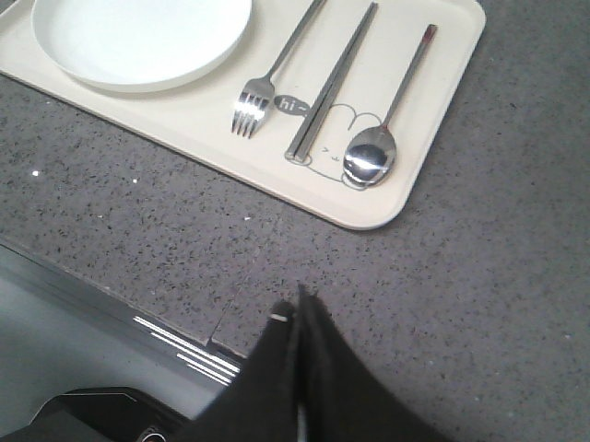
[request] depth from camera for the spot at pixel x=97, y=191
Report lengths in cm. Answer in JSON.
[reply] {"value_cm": 32.7}
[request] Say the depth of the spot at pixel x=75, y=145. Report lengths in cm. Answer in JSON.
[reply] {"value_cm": 34.5}
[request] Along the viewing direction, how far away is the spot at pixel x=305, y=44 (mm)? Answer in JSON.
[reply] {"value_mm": 398}
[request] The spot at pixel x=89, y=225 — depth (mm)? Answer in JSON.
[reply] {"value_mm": 315}
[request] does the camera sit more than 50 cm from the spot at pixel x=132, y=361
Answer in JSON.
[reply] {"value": true}
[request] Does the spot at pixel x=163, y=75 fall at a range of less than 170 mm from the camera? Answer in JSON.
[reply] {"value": false}
